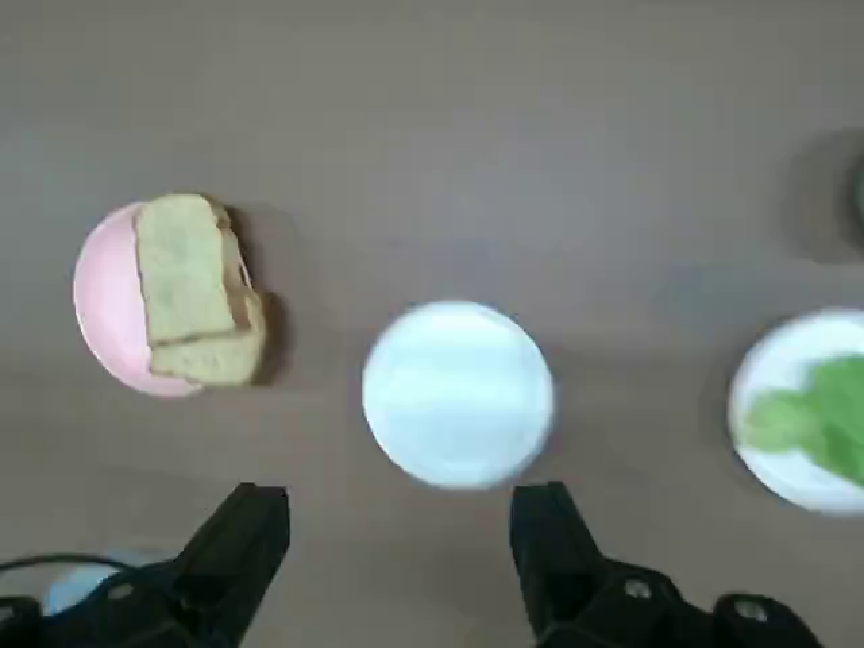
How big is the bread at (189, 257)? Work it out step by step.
True size: about 13.7 cm
Opposite edges: (182, 194), (200, 336)
Size in pixels = sqrt((200 - 182)^2 + (336 - 194)^2) = 143 px
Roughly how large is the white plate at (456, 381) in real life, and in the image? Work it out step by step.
True size: about 18.7 cm
Opposite edges: (363, 394), (552, 394)
Size in pixels = 552 - 363 = 189 px
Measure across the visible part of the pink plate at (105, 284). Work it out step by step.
True size: about 18.4 cm
Opposite edges: (97, 225), (153, 395)
Size in pixels = sqrt((153 - 97)^2 + (395 - 225)^2) = 179 px
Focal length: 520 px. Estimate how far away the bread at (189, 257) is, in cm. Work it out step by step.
Distance = focal length * true size / size in pixels = 520 * 13.7 / 143 = 49.8 cm
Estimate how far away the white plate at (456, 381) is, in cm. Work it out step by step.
Distance = focal length * true size / size in pixels = 520 * 18.7 / 189 = 51.4 cm
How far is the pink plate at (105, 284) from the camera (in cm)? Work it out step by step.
Distance = focal length * true size / size in pixels = 520 * 18.4 / 179 = 53.5 cm
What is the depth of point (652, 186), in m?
0.485
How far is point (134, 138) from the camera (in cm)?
54.6
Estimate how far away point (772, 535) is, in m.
0.508
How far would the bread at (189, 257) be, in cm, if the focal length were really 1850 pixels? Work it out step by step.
Distance = focal length * true size / size in pixels = 1850 * 13.7 / 143 = 177.2 cm
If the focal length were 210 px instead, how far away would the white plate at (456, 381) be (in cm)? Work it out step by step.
Distance = focal length * true size / size in pixels = 210 * 18.7 / 189 = 20.8 cm
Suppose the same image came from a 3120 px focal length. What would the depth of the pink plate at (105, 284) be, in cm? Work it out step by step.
Distance = focal length * true size / size in pixels = 3120 * 18.4 / 179 = 320.7 cm
